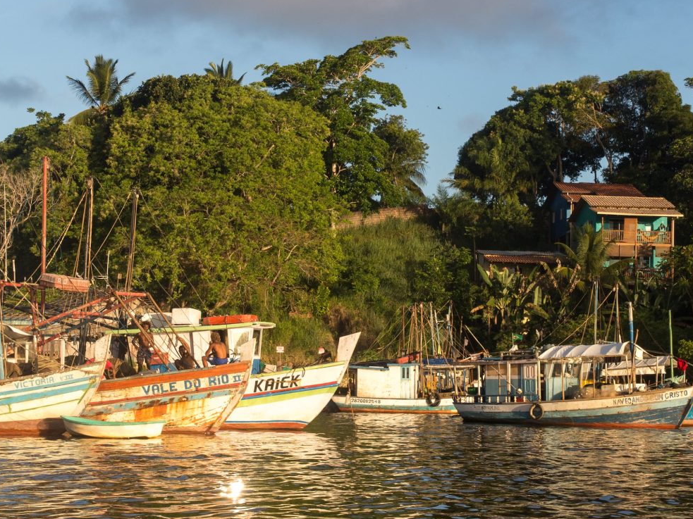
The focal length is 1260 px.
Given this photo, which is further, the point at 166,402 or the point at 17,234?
the point at 17,234

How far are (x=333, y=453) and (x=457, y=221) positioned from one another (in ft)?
142

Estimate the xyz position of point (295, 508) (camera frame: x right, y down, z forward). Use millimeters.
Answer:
(-833, 4080, 20949)

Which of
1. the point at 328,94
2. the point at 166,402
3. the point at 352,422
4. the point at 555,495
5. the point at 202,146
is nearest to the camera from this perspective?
the point at 555,495

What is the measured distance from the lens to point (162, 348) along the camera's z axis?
1918 inches

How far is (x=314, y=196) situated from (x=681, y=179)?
22.6 meters

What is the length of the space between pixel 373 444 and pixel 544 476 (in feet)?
36.4

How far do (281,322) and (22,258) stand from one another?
17139mm

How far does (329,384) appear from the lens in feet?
143

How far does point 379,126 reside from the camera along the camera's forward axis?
78108 mm

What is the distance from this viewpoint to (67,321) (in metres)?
44.0

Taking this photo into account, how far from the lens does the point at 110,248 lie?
63.4 m

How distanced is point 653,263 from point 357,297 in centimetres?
1694

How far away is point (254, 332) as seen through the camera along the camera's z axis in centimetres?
5030

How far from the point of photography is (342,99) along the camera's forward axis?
75303mm

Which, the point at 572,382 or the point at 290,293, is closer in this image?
the point at 572,382

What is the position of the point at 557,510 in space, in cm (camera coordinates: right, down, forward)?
(354, 419, 2112)

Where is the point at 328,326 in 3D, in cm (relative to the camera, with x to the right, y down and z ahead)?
(-94, 366, 6969)

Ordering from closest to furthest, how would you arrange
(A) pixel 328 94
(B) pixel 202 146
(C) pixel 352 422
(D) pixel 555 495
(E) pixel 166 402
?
(D) pixel 555 495 → (E) pixel 166 402 → (C) pixel 352 422 → (B) pixel 202 146 → (A) pixel 328 94

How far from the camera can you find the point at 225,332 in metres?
49.0

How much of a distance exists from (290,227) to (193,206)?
16.4ft

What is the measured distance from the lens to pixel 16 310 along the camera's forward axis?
60.9m

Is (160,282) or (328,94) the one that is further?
(328,94)
